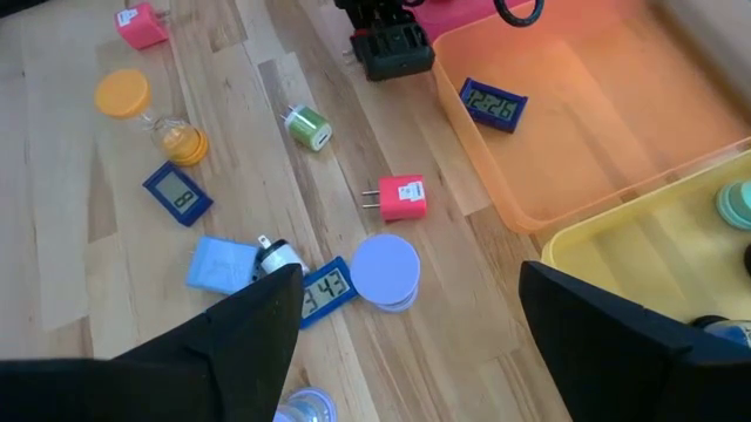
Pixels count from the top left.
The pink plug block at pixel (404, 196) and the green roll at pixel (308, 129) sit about 11.4 centimetres from each other.
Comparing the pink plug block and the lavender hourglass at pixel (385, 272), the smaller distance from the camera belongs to the lavender hourglass.
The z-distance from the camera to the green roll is 35.5 centimetres.
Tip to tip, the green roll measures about 4.5 centimetres.
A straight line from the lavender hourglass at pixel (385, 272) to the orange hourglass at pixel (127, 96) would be 25.1 centimetres long.
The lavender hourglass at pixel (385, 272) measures 4.2 centimetres across.
